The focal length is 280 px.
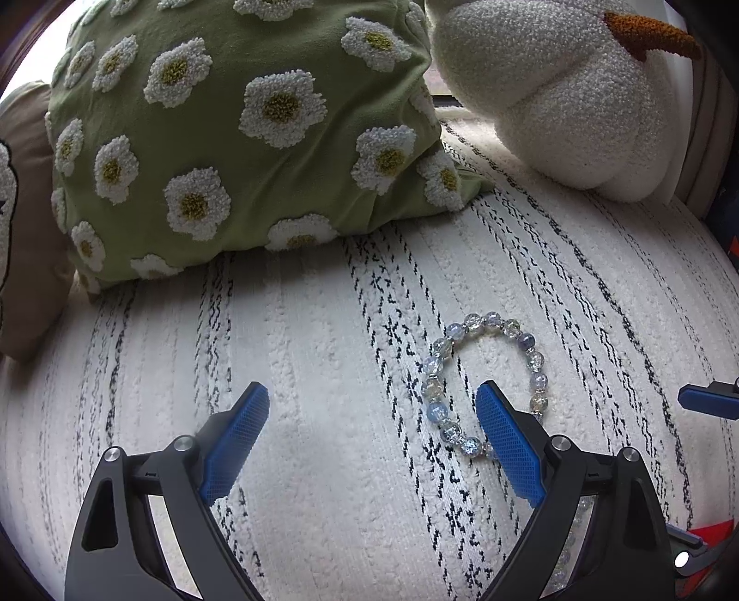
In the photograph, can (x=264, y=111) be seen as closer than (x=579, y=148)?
Yes

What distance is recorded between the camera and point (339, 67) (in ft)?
0.380

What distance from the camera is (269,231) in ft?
0.521

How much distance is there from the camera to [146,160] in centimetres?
11.5

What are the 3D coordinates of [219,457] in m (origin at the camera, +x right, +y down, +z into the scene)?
(-0.045, 0.045, 0.068)

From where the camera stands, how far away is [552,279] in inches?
6.38

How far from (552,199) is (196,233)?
29.2cm

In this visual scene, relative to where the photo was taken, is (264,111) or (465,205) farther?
(465,205)

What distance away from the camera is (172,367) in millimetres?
147

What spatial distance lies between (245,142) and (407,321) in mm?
134

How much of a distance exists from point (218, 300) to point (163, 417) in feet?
0.284

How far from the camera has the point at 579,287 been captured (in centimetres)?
15.6

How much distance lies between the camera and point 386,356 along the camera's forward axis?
5.64 inches

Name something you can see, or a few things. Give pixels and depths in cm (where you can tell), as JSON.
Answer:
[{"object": "clear bead bracelet", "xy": [437, 413]}, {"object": "striped blanket", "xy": [324, 370], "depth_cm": 14.1}]

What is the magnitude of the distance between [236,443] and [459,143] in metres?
0.343

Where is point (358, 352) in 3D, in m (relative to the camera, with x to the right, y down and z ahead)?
(-0.005, 0.023, 0.146)

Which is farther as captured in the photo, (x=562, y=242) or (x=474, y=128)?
(x=474, y=128)

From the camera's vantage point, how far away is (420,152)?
170mm
